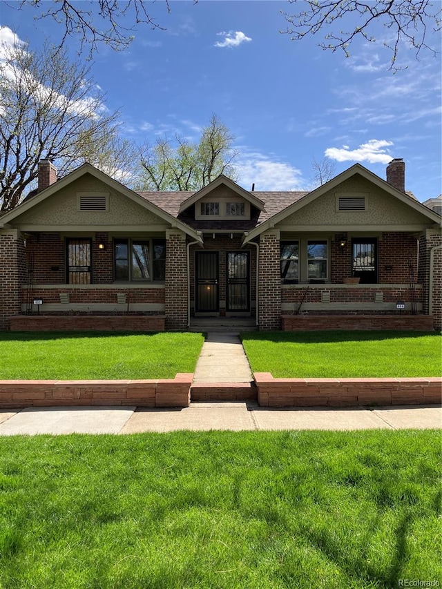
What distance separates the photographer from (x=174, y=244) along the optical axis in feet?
37.1

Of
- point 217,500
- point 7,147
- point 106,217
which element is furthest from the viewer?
point 7,147

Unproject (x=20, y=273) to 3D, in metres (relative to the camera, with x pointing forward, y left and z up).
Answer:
(11.59, 6.35, 0.68)

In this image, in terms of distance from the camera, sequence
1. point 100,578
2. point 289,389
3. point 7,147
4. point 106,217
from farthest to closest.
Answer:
point 7,147 → point 106,217 → point 289,389 → point 100,578

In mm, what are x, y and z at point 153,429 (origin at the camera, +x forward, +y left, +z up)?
(4281, 787, -1574)

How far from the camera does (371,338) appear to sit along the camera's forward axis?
9.55 m

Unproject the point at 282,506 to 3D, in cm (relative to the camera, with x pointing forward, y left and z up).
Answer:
(259, -43, -150)

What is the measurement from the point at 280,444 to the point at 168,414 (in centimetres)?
174

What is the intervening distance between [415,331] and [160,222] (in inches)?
327

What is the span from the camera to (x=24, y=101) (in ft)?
64.0

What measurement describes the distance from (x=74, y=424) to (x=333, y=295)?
915cm

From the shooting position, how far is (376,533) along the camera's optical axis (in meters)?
2.32

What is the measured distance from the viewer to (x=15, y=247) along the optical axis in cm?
1135

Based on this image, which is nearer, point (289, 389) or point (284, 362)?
point (289, 389)

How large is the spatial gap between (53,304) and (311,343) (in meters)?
8.10

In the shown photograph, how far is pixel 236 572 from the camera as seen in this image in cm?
200

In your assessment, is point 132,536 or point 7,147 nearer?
point 132,536

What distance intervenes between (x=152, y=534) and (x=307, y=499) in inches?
44.7

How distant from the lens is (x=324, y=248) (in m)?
13.2

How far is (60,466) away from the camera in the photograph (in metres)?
3.20

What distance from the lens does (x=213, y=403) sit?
536 cm

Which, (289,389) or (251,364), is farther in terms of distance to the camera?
(251,364)

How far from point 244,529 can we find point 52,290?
10.9 meters
